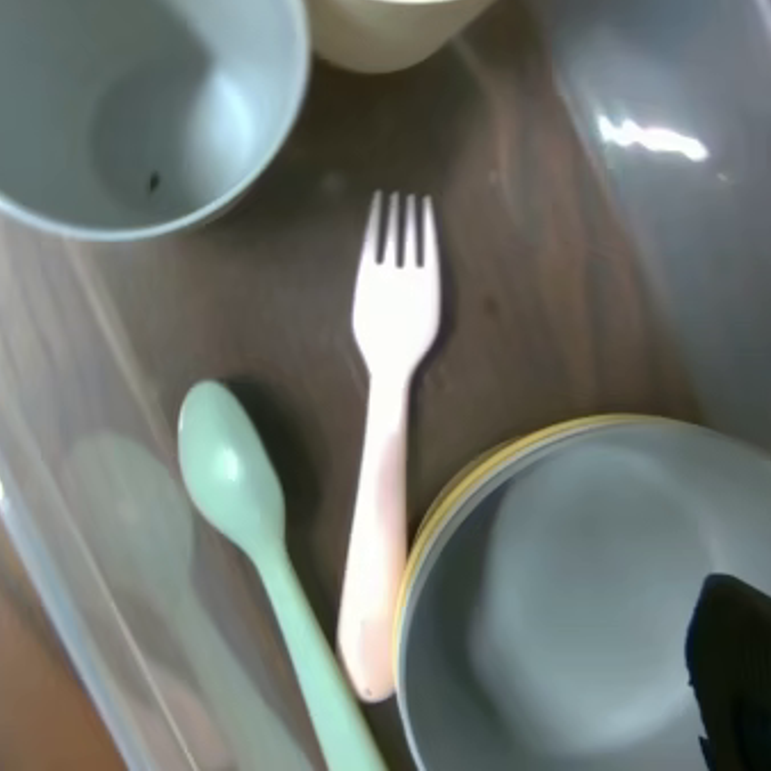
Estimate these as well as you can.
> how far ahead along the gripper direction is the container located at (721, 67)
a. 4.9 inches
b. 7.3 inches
b
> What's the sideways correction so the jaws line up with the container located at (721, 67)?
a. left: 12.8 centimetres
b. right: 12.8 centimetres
b
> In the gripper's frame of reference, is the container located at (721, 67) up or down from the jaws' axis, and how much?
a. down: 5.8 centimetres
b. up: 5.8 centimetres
b
